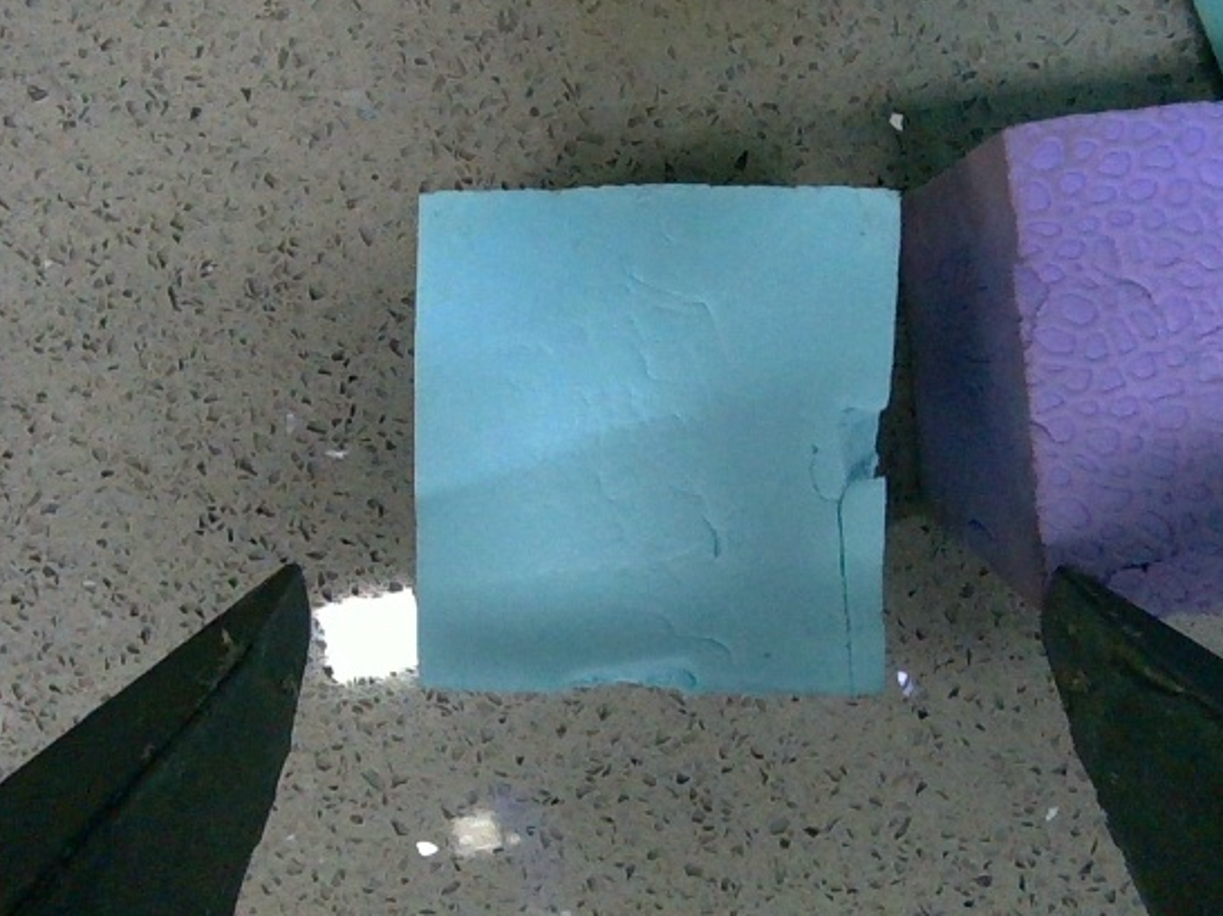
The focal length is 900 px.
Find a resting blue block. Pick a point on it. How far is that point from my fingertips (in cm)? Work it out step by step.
Where the fingertips would meet: pixel (655, 590), depth: about 10.0 cm
Resting blue block: pixel (652, 366), depth: about 10.0 cm
Forward = object depth - fingertip depth = 10.0 - 10.0 = 0.0 cm
Right of the fingertips: about 0.0 cm
Down from the fingertips: about -2.5 cm
Distance = sqrt(forward^2 + right^2 + down^2) = sqrt(0.0^2 + 0.0^2 + (-2.5)^2) = 2.5 cm
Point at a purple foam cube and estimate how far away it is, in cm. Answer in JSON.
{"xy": [1105, 278], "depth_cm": 9.5}
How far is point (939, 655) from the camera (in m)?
0.155
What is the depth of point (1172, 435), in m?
0.096
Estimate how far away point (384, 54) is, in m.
0.155
